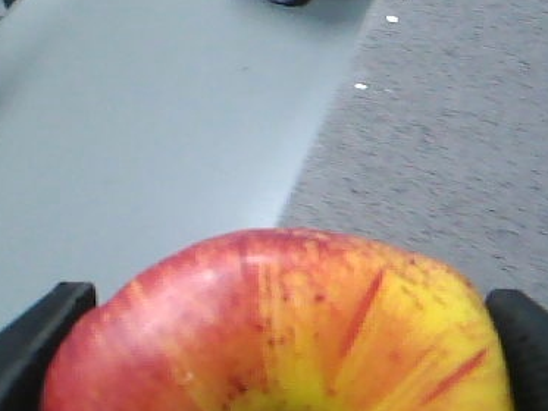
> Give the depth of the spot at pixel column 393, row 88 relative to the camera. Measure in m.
Roughly 0.565 meters
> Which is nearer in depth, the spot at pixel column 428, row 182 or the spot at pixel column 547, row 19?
The spot at pixel column 428, row 182
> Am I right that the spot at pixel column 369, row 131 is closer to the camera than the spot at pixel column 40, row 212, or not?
Yes
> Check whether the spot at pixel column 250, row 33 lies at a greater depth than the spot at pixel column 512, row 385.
Yes
